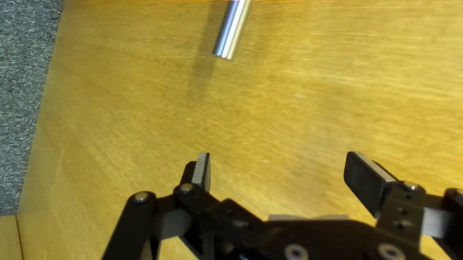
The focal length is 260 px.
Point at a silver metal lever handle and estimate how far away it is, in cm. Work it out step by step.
Location: (230, 30)
Edges: (221, 23), (242, 30)
Apparent size = sqrt((242 - 221)^2 + (30 - 23)^2) = 22 px
True size ≈ 1.8 cm
Depth = focal length * true size / apparent size = 260 * 1.8 / 22 = 21.3 cm
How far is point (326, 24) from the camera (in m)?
0.23
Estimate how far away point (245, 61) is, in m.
0.28
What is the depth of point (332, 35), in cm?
22.0
